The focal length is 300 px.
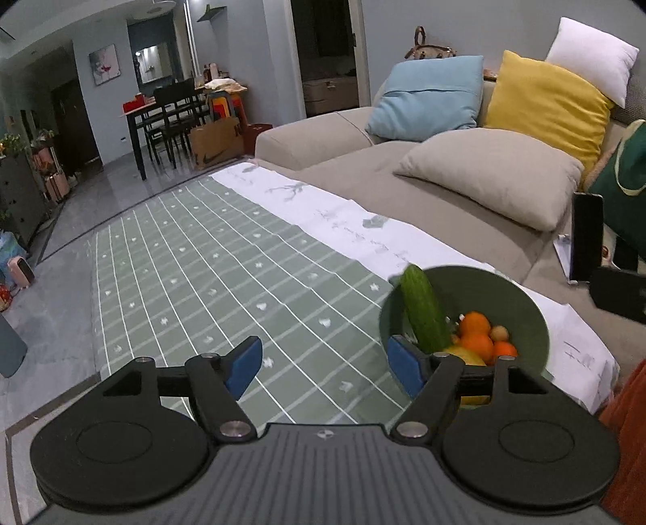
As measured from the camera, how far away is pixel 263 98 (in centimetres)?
238.1

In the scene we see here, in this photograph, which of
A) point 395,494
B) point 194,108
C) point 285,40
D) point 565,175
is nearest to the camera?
point 395,494

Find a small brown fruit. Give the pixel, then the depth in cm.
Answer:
(500, 333), 32.0 cm

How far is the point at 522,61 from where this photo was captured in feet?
2.19

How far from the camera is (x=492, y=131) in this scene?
0.74 meters

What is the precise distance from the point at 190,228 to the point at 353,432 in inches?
28.48

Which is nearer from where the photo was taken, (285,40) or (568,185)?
(568,185)

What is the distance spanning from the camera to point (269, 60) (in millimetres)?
2030

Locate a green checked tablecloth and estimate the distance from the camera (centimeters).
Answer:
(201, 282), 51.7 centimeters

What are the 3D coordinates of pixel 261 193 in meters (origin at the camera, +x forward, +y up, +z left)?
(0.791, 0.208, 0.173)

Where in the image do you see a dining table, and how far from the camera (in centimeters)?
(137, 148), 253.1 centimeters

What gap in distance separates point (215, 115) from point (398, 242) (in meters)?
2.72

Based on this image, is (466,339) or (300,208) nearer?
(466,339)

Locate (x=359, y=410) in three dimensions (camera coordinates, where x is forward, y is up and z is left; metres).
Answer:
(0.309, -0.157, -0.039)

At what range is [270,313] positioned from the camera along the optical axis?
442 millimetres

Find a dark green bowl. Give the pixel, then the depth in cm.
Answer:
(520,299), 31.1 cm

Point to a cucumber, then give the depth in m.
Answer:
(424, 311), 0.312 m

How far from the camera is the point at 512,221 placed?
1.854ft

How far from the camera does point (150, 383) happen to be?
2.92 inches

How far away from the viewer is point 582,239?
14.89 inches

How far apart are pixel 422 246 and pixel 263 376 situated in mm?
358

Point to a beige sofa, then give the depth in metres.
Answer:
(444,194), 0.665 metres

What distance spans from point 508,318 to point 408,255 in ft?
0.73
